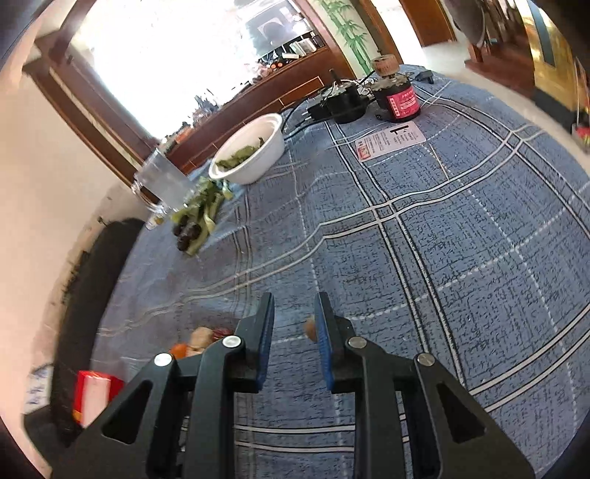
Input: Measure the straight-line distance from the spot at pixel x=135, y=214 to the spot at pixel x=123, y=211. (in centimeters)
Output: About 10.2 cm
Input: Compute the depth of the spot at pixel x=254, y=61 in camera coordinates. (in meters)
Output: About 0.768 m
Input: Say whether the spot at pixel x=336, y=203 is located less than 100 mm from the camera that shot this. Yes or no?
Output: No
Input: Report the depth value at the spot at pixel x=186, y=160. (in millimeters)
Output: About 1065 mm
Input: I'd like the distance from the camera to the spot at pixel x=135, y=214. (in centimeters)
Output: About 141.4 cm
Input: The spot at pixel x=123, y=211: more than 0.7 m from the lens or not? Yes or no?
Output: Yes
